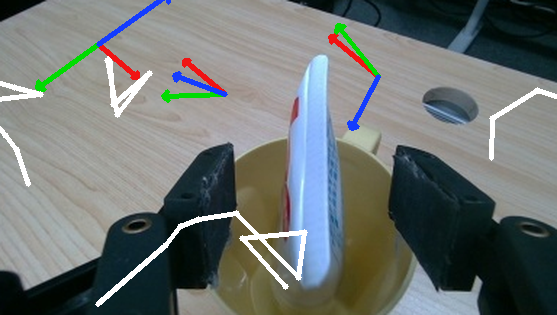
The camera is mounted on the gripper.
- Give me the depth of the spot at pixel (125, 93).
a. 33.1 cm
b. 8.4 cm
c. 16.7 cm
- a. 33.1 cm
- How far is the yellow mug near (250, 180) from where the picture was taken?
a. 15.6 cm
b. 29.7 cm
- a. 15.6 cm
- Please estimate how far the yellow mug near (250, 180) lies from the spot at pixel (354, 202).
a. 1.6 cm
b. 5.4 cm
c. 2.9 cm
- b. 5.4 cm
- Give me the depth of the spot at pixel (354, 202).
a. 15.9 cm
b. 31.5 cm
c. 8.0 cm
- a. 15.9 cm
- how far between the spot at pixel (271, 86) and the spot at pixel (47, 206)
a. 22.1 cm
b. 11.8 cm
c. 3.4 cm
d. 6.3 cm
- a. 22.1 cm
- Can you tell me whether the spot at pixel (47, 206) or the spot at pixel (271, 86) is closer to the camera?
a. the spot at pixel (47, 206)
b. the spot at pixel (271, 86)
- a. the spot at pixel (47, 206)
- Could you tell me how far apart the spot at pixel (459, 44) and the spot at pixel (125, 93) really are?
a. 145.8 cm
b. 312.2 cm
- a. 145.8 cm
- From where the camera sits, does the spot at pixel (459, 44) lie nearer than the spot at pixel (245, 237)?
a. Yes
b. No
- b. No
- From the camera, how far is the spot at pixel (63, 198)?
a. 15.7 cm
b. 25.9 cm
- b. 25.9 cm
